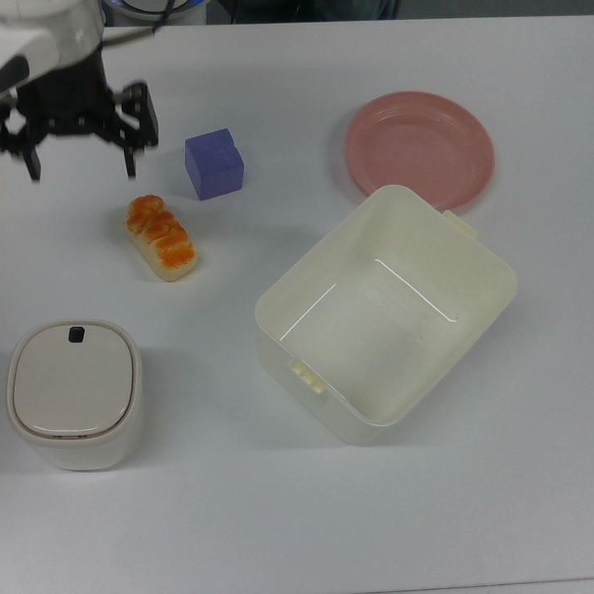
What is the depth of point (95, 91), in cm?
60.3
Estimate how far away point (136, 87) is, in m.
0.63
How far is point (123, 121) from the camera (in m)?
0.68
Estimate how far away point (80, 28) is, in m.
0.54
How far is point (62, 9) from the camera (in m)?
0.51
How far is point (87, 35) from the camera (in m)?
0.55
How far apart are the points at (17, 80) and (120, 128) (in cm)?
15.6
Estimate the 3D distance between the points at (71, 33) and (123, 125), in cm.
15.0
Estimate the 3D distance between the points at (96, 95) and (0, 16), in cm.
11.0
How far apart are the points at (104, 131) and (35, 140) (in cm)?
6.3
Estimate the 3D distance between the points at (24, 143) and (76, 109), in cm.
9.0
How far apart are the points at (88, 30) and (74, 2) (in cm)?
3.1
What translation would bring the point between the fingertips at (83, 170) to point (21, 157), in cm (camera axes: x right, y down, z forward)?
-5.3, -0.7, -3.0
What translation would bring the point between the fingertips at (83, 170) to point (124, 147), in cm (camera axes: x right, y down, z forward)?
4.6, -1.4, -4.4
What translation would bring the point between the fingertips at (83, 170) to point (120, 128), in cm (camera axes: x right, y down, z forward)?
4.1, -3.2, -3.9
